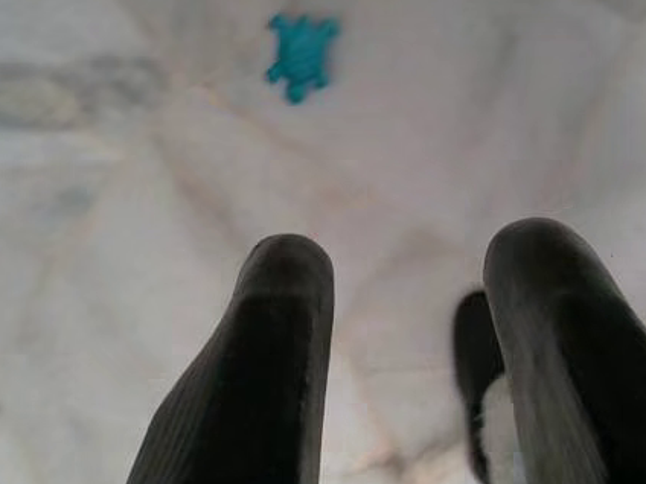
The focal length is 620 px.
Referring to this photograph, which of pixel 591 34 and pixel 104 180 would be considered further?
pixel 104 180

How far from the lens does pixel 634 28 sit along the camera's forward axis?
23.08 inches

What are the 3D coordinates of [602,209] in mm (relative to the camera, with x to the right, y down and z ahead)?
(272, -31, 588)

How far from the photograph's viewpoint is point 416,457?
613 millimetres

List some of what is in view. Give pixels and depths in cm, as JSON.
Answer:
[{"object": "floor", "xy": [78, 294], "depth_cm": 69.1}]

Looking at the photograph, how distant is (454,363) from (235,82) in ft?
1.191

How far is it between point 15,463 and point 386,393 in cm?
41.1

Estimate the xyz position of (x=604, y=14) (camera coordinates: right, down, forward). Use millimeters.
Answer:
(277, -225, 592)

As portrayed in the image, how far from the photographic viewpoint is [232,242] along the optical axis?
2.145 feet

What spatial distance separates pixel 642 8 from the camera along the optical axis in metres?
0.585

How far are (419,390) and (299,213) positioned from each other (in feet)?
0.702

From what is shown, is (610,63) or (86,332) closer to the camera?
(610,63)

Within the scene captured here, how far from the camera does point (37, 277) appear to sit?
70.8 cm

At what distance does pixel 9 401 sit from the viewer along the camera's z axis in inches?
27.84

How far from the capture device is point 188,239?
2.176ft

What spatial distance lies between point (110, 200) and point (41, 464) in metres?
0.293

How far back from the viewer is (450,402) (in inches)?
23.89
